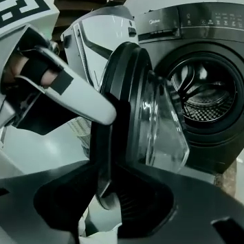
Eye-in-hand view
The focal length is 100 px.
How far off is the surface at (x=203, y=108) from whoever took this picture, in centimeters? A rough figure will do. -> 74 centimeters
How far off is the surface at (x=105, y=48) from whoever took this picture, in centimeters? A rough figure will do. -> 62 centimeters
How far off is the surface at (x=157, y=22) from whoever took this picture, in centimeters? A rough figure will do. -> 30 centimeters
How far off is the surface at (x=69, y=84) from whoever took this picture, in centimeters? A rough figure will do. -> 8 centimeters
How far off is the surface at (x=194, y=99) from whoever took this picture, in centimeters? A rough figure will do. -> 79 centimeters
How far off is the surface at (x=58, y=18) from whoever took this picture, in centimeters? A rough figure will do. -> 84 centimeters
